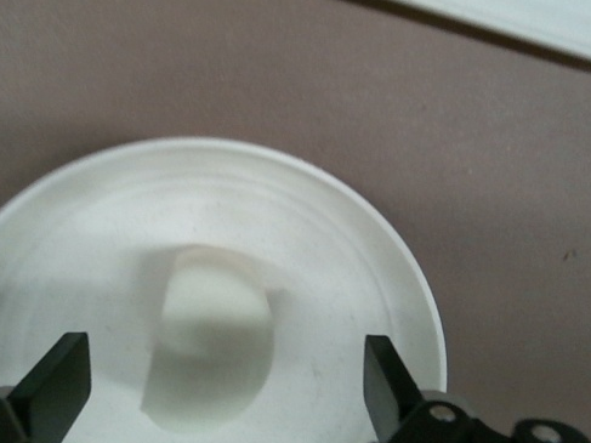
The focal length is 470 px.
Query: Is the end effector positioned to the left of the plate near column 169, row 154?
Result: no
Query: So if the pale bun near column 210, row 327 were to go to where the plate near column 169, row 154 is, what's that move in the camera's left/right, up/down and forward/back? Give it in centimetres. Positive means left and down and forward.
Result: 1.3, -6.7, -1.8
